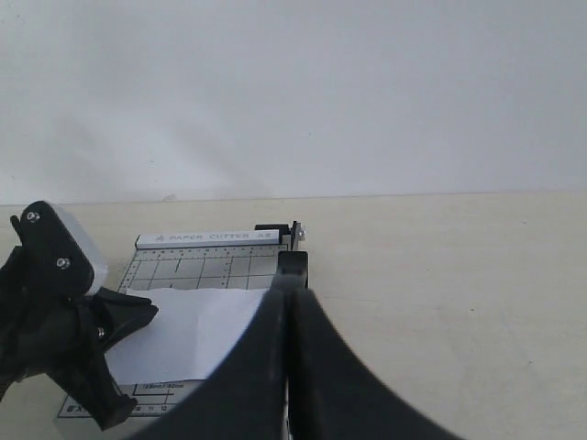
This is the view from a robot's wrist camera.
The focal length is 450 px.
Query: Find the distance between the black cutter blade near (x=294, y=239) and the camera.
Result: 50.8 centimetres
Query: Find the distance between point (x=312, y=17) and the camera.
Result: 51.7 centimetres
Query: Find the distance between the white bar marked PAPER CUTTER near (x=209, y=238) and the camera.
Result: 51.0 centimetres
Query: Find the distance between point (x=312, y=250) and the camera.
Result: 55.0 centimetres
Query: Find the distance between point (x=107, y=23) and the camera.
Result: 53.5 centimetres
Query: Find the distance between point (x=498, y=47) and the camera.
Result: 52.4 centimetres
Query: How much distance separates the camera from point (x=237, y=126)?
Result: 60.0 centimetres
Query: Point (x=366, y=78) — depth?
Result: 55.3 centimetres
